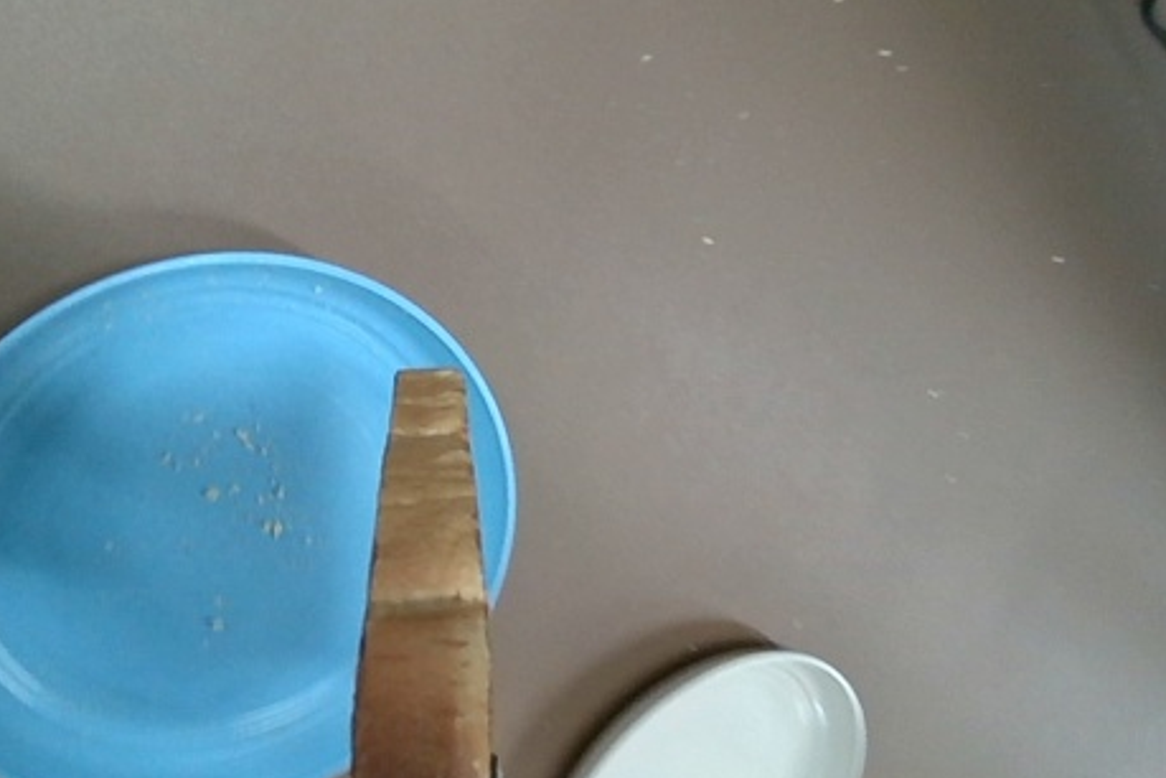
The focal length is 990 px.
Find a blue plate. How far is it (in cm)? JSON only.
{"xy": [123, 555], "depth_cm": 31.0}
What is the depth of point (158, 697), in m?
0.33
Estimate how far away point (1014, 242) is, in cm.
47.4
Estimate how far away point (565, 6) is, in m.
0.32
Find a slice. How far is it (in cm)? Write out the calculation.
Position in the image: (428, 580)
Edge pixels: (359, 680), (489, 680)
Apparent size = 489 - 359 = 130 px
Actual size ≈ 1.8 cm
Distance from the camera = focal length · actual size / apparent size = 990 · 1.8 / 130 = 13.7 cm
